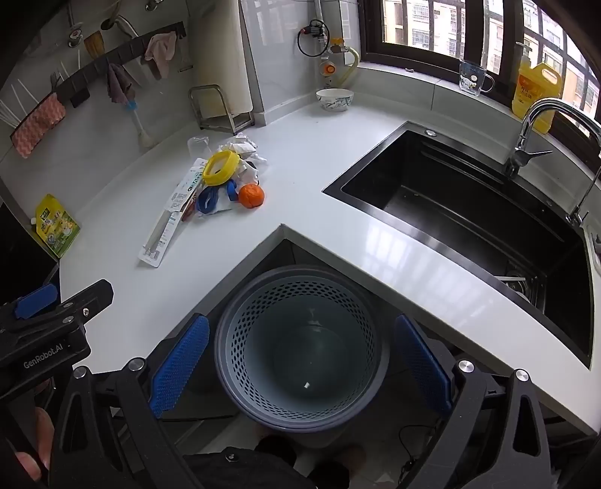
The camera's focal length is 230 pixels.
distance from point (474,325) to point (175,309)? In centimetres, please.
Around 41.4 cm.
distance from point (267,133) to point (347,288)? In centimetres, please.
Around 47.0 cm.
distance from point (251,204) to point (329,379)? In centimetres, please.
Around 41.8 cm.
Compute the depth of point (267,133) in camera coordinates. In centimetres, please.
It's 56.9 cm away.
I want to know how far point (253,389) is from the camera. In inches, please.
That's 13.9 in.
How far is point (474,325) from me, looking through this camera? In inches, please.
The depth is 9.1 in.
